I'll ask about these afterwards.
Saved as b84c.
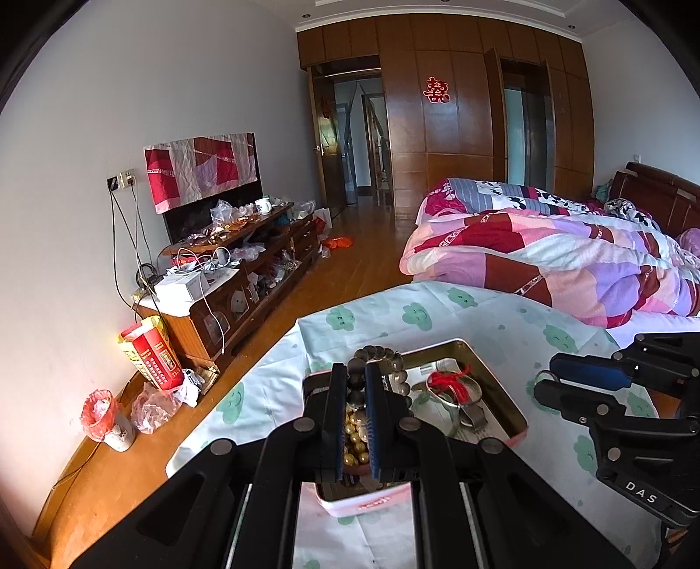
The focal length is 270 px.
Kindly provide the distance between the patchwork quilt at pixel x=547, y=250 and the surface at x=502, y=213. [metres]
0.246
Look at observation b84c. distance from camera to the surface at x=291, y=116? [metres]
2.272
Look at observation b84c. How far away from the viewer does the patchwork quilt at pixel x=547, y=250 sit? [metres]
0.676
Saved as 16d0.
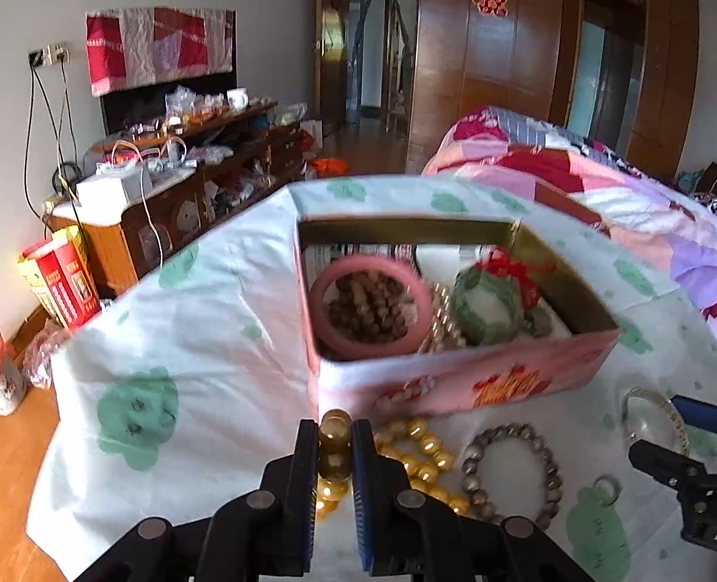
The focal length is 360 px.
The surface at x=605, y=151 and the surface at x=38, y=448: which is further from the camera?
surface at x=605, y=151
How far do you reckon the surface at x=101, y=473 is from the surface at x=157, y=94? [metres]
1.622
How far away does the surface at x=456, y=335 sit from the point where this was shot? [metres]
0.221
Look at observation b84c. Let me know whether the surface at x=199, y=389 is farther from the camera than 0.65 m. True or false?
true
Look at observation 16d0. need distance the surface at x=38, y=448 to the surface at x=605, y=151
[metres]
2.757
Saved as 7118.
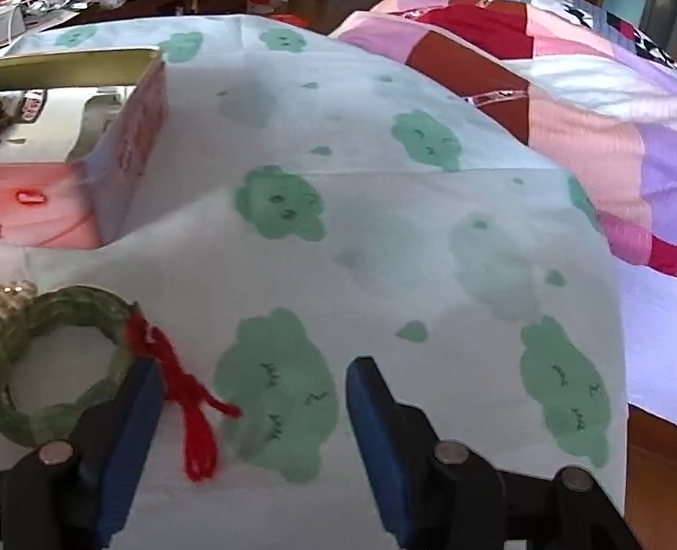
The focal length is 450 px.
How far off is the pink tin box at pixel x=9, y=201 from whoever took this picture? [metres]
0.160
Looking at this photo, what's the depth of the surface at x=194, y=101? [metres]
0.293
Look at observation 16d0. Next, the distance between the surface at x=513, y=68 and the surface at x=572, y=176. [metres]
2.389
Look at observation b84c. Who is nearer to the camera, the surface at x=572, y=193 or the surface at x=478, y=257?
surface at x=478, y=257
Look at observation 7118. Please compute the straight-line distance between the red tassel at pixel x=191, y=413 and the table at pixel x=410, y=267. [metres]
0.120
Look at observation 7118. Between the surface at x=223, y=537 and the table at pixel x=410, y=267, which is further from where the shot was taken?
table at pixel x=410, y=267
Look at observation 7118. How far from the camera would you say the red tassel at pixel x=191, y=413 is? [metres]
0.136
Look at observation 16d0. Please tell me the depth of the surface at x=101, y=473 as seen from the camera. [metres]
0.109
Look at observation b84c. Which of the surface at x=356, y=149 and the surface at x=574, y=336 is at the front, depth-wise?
surface at x=574, y=336
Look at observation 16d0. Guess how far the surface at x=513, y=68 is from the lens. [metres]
2.370
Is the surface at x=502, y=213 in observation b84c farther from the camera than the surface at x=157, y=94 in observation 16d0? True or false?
false
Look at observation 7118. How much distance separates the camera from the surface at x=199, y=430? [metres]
0.134
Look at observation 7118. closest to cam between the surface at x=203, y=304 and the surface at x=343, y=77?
surface at x=203, y=304
